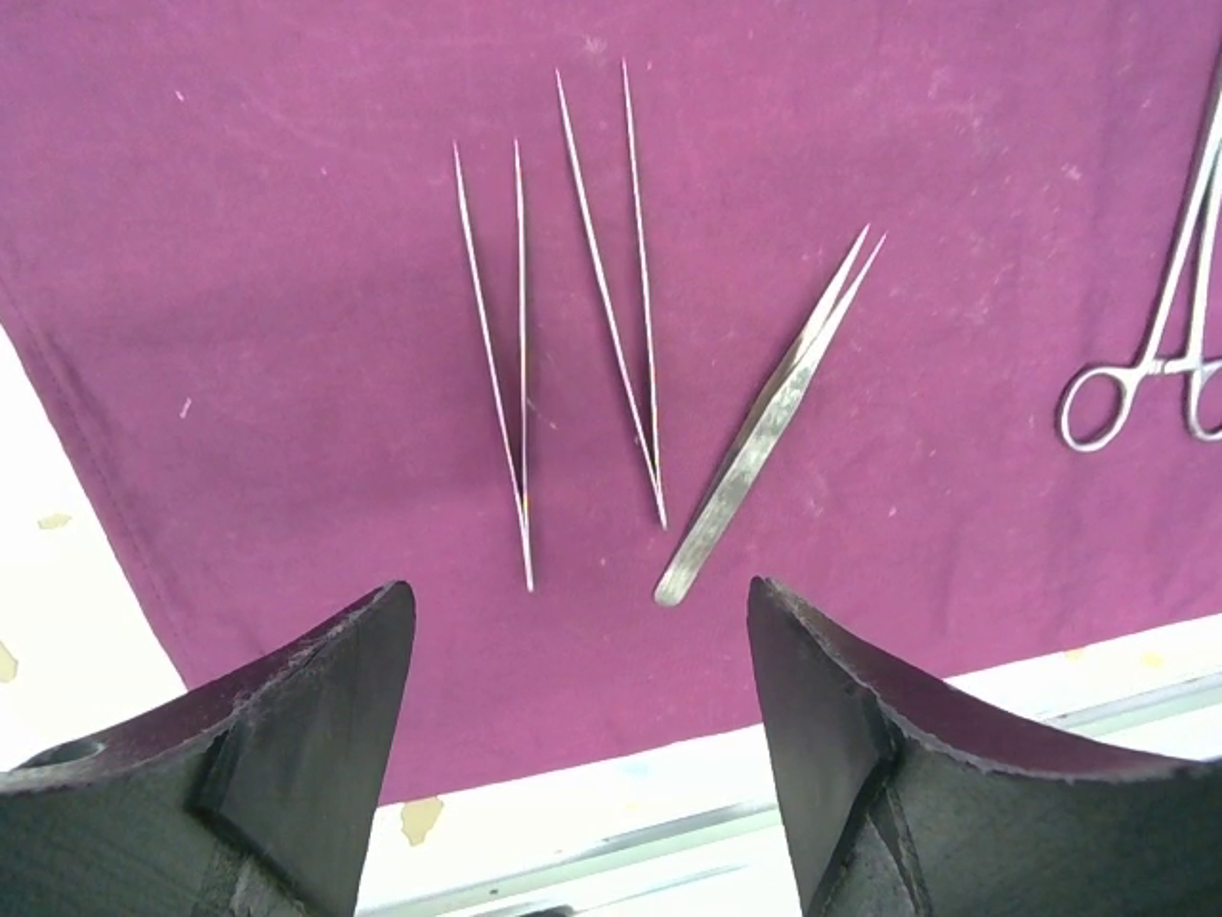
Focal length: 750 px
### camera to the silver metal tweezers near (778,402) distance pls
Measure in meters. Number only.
0.224

